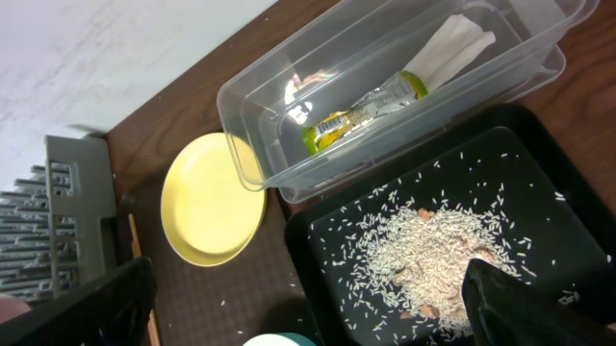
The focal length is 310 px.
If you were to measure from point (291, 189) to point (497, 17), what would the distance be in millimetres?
295

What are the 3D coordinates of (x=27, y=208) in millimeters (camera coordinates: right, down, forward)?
(-479, 63, 533)

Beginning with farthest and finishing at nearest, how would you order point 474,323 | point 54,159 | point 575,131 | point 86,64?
1. point 54,159
2. point 86,64
3. point 575,131
4. point 474,323

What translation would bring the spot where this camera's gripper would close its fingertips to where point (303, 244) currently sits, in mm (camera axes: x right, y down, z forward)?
(-2, 53, 283)

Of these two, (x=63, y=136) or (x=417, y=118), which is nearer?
(x=417, y=118)

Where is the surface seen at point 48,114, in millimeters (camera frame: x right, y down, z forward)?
(-425, -94, 512)

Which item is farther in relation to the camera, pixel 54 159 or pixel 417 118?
pixel 54 159

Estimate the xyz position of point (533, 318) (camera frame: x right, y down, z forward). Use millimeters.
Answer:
(49, 32, 67)

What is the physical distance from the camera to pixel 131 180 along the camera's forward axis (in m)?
0.55

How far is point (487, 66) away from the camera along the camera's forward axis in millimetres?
241

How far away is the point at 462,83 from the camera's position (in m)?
0.25

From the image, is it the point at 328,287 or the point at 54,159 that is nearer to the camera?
the point at 328,287

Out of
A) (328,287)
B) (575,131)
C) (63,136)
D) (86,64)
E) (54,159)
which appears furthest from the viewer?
(63,136)

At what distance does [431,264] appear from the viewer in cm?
31.3

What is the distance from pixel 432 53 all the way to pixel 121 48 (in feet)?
1.38

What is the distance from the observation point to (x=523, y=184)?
0.29 meters

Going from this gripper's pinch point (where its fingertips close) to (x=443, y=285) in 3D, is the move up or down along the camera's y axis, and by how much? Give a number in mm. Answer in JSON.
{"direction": "down", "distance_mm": 78}

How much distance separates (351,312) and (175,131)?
388mm

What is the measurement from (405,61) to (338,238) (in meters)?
0.22

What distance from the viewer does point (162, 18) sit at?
1.395 ft

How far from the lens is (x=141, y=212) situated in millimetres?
516

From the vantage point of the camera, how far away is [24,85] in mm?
447

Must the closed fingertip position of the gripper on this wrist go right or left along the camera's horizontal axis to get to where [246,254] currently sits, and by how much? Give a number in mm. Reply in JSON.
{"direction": "left", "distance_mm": 77}

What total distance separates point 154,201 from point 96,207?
10.7cm

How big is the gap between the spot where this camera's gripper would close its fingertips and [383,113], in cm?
25.5

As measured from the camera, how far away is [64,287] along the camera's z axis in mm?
435

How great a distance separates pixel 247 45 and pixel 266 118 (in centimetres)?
13.5
